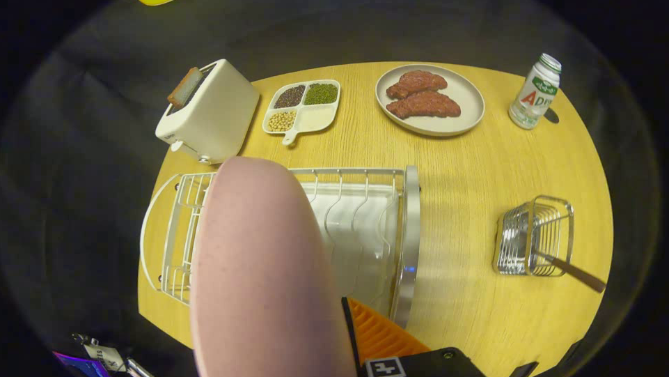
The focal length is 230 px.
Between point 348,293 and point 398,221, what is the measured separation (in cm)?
13.4

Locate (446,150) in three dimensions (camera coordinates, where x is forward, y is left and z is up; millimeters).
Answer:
(333, -180, 75)

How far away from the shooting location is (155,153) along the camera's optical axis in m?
0.74

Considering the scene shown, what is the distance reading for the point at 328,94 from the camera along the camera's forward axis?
0.44m

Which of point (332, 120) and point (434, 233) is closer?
point (434, 233)

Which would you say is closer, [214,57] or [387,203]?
[387,203]

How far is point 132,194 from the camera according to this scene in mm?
646

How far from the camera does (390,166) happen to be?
348mm

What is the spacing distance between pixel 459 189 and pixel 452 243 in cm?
9.1

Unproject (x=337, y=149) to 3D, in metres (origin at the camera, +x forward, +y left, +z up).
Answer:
(0.391, -0.005, 0.078)

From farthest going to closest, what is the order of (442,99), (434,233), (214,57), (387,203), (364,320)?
(214,57) → (442,99) → (387,203) → (434,233) → (364,320)

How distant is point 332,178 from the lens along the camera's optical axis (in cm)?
35.7

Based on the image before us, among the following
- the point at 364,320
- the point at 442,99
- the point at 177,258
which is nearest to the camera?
the point at 364,320

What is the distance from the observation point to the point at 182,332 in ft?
1.06

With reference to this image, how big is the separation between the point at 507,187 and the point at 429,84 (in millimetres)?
259

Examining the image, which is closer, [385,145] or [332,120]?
[385,145]

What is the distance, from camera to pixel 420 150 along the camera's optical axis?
34.6 cm

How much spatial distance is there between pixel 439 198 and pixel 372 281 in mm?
164

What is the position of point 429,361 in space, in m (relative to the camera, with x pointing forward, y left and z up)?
(0.056, -0.038, -0.073)

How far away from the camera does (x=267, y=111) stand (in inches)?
18.43

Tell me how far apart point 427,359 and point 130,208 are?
102.6 cm

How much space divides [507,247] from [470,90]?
33.0 cm

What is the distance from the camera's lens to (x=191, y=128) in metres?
0.33
